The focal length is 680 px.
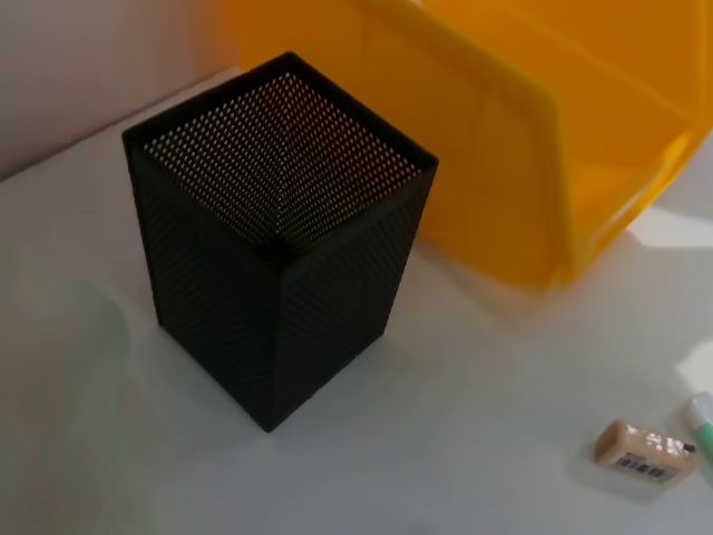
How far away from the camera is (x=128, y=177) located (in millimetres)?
346

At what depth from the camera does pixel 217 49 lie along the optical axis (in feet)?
1.282

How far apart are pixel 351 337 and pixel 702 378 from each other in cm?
17.2

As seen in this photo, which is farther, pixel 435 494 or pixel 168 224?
pixel 435 494

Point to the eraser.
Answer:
(643, 449)

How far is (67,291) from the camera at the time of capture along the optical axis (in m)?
0.300

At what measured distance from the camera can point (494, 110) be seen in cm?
26.4

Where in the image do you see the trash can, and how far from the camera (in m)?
[501,124], 0.265 m

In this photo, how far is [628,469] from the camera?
0.914 ft

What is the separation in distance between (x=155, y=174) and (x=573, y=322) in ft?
0.704

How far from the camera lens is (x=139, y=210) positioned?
0.228 m

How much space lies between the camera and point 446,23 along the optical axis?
0.256 m

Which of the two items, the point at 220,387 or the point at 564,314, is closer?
the point at 220,387

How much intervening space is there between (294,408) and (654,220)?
0.235 meters

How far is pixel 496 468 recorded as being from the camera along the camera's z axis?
0.278m

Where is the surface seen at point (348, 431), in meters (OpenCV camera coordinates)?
(0.000, 0.066, 0.278)

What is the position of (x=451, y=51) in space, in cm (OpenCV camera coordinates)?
(3.9, -8.4, 26.2)

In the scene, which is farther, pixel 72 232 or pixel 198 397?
pixel 72 232

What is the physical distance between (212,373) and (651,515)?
0.186 m
